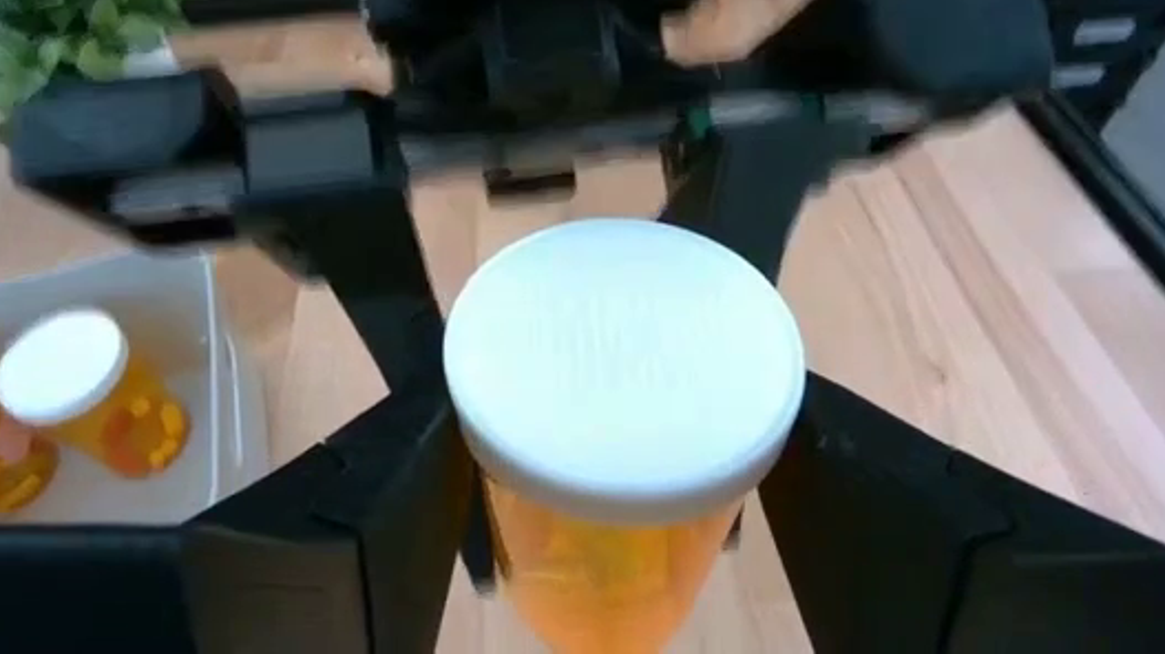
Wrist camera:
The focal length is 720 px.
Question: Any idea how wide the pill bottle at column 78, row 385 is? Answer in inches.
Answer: 1.8 inches

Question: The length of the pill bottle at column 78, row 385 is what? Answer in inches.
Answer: 3.0 inches

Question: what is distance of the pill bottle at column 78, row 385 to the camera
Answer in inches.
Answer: 10.1 inches

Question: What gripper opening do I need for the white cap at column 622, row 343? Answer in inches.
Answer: 1.7 inches

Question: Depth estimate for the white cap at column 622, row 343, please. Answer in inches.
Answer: 3.6 inches

